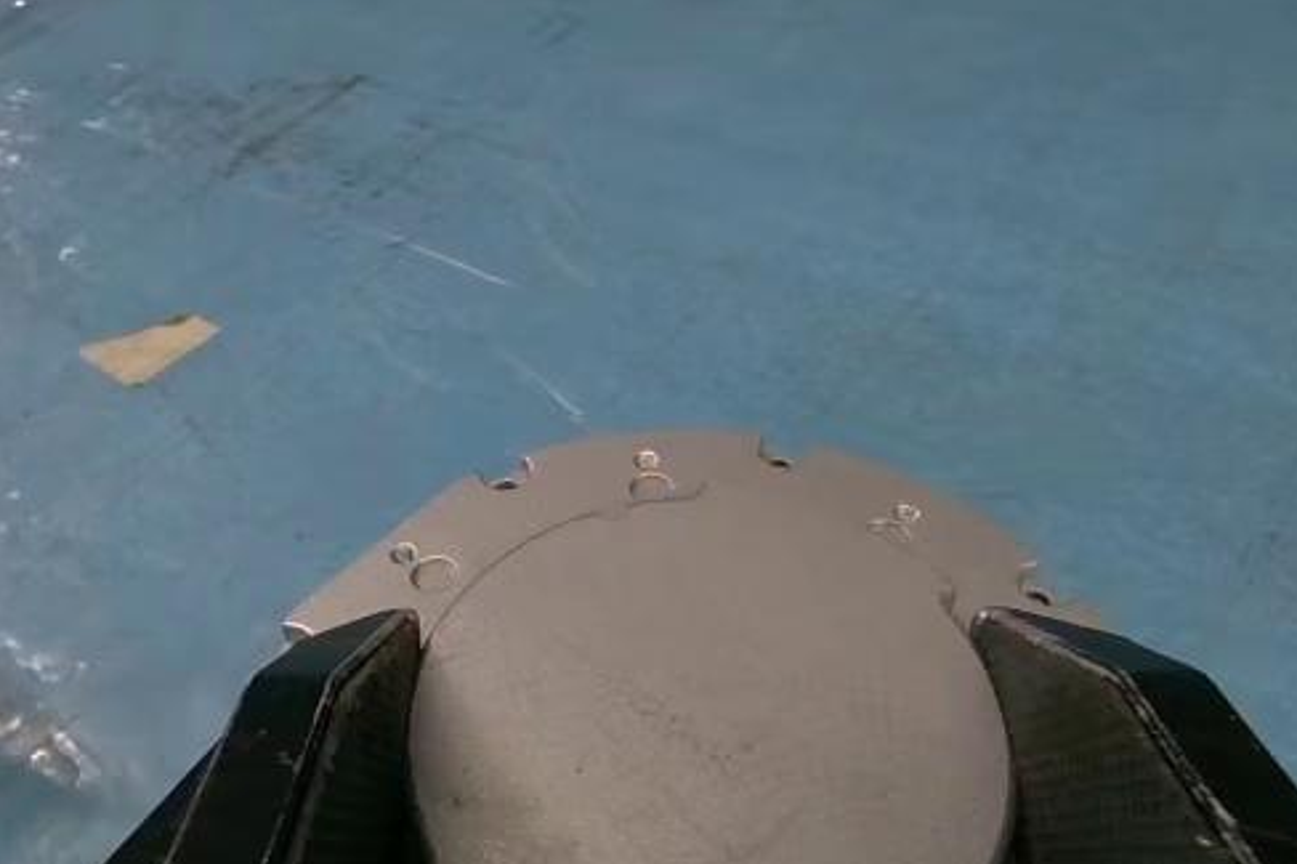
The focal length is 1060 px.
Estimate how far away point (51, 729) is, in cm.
19.2
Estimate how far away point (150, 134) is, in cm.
34.7
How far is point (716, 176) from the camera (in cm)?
27.6
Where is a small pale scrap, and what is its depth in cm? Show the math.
Location: (144, 354)
Opposite edges: (100, 369), (216, 332)
Size in the image = sqrt((216 - 100)^2 + (369 - 332)^2) = 122 px
True size ≈ 3.1 cm
Depth = focal length * true size / size in the image = 1060 * 3.1 / 122 = 26.9 cm
